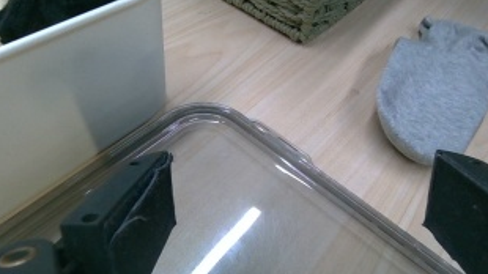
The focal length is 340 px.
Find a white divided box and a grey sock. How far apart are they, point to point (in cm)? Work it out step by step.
White divided box: at (41, 96), depth ≈ 12.0 cm
Grey sock: at (435, 88), depth ≈ 22.9 cm
Difference across the image ≈ 19.5 cm
Depth difference = 22.9 − 12.0 = 10.9 cm
Straight-line distance = √(difference across the image² + depth difference²) = √(19.5² + 10.9²) = 22.3 cm
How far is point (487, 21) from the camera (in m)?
0.300
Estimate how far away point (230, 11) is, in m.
0.260
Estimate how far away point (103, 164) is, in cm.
16.5
